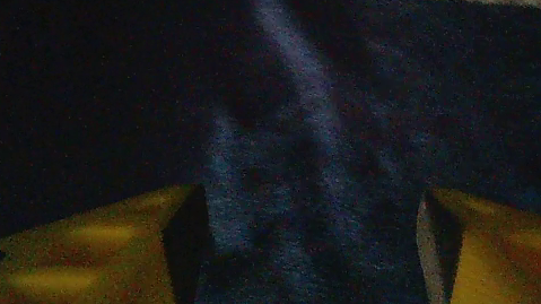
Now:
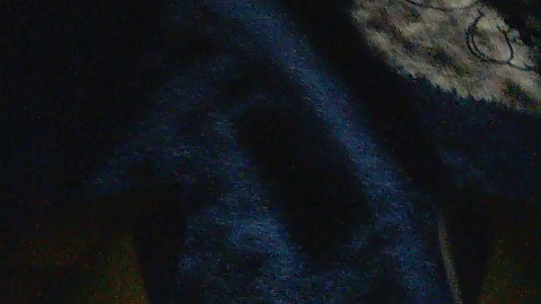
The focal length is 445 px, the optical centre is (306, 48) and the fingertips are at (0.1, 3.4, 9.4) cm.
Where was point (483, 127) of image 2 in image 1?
[410, 16]
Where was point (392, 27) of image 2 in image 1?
out of view
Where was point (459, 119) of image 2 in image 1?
[387, 12]
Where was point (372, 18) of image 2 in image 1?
out of view
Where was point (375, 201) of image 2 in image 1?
[302, 83]
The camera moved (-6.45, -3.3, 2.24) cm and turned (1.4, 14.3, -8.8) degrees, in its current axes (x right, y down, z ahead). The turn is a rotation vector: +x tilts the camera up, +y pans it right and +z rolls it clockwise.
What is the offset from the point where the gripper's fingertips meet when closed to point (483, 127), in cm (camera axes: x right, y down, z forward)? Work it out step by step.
Same point in image 1: (410, 16)
Lens distortion: small
Without the rotation = (410, 16) rotated by (-1.4, -14.3, 8.8) degrees = (300, 35)
Parallax in x = 300 - 483 = -183 px
Pixels from centre = 300 - 306 = -6 px
Depth = (focal length × move right - pixels from centre × move ahead) / parallax = (445 × (-6.45) - (-6) × 2.24) / (-183) = (-2870.25 - (-13.44)) / (-183) = -2856.81 / (-183) = 15.6 cm
Right of the camera = (x - centre x) × depth / focal length = (483 - 306) × 15.6 / 445 = 6.2 cm
Down from the camera = (y - centre y) × depth / focal length = (127 - 48) × 15.6 / 445 = 2.8 cm
From the fingertips = (right, down, depth) - fingertips = (6.2, 2.8, 15.6) - (0.1, 3.4, 9.4) = (6.1, -0.6, 6.2) cm
Is that point where the fingertips would close? no
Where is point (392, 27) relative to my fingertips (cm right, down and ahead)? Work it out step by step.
Same point in image 1: out of view, so can't triangulate
Depth by eye ≈ 17.5 cm
Right of the camera = (x - centre x) × depth / focal length = (392 - 306) × 17.5 / 445 = 3.4 cm
Down from the camera = (y - centre y) × depth / focal length = (27 - 48) × 17.5 / 445 = -0.8 cm
From the fingertips = (right, down, depth) - fingertips = (3.4, -0.8, 17.5) - (0.1, 3.4, 9.4) = (3.3, -4.2, 8.1) cm
Is that point where the fingertips would close? no
